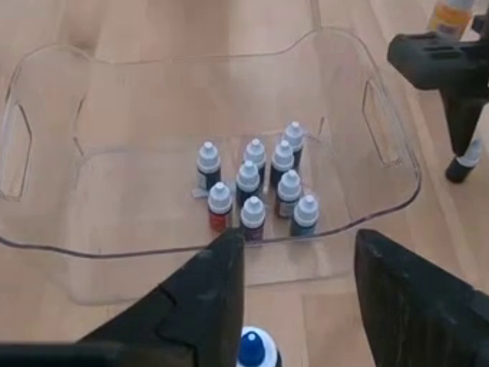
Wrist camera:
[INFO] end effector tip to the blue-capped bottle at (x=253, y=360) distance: 14.0cm
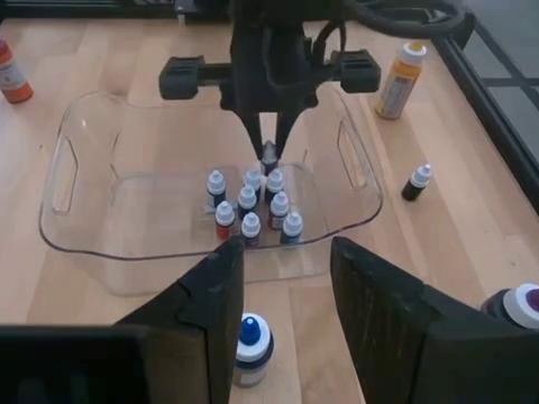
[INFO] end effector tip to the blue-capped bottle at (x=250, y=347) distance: 14.3cm
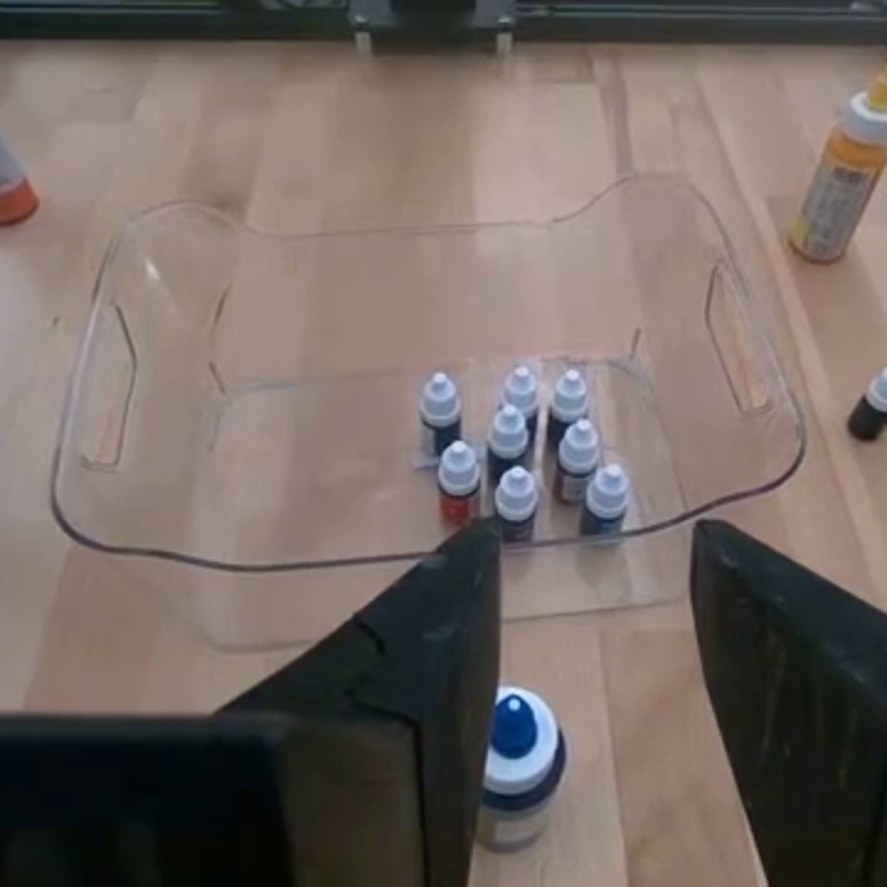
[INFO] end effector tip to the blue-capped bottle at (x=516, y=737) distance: 13.9cm
